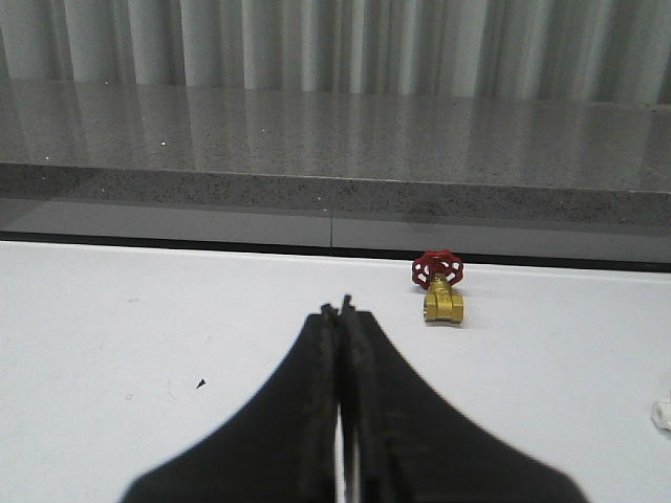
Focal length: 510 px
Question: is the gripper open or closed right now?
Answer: it looks closed, with the dark fingers meeting at a point.

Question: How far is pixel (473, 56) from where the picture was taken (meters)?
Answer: 1.068 m

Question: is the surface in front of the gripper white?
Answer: yes, it's a white surface.

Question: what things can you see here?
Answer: a small valve, a white tabletop, a speckled grey ledge, panelled wall, dark gripper fingers, a white object at the edge

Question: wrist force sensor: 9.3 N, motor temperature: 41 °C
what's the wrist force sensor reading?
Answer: the wrist force sensor reads 9.3 N.

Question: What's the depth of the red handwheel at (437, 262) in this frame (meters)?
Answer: 0.514 m

